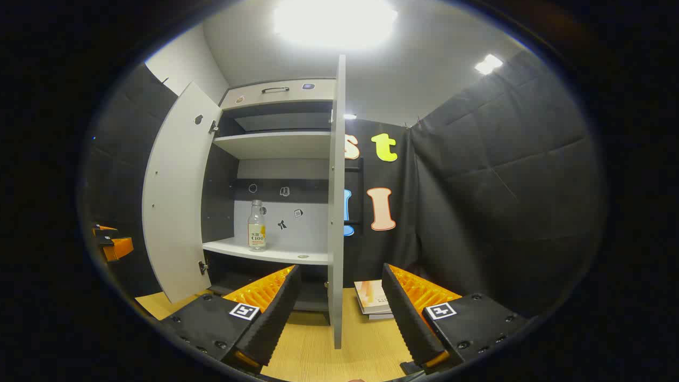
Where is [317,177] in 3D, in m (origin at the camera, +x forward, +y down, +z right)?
(0.882, -0.083, -0.116)

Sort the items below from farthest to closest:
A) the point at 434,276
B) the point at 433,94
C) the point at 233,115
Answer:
the point at 433,94 > the point at 434,276 > the point at 233,115

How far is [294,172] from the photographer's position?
86.6cm

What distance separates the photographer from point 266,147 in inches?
27.94

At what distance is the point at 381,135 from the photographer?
123.5 cm

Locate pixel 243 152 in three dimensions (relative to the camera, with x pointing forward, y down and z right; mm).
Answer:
(730, -220, -479)

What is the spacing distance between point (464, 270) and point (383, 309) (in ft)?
1.69

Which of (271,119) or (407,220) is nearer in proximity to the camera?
(271,119)

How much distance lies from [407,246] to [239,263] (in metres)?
1.03

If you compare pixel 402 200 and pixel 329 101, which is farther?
pixel 402 200

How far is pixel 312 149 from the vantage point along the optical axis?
76.9cm

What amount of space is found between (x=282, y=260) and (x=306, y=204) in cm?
41.7

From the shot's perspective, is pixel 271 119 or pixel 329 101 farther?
pixel 271 119

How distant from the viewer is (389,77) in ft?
3.46

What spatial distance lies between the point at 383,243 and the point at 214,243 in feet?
3.05

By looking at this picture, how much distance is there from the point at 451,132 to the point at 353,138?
26.72 inches

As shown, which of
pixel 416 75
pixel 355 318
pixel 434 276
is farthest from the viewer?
pixel 416 75

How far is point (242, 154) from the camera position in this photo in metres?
0.76

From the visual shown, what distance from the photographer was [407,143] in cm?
124.8

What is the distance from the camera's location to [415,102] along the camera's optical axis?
4.132 ft

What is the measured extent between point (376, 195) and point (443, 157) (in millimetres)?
521

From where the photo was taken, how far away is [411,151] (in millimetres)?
1217

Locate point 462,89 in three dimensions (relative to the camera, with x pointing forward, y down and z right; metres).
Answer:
(0.690, -0.762, 0.802)
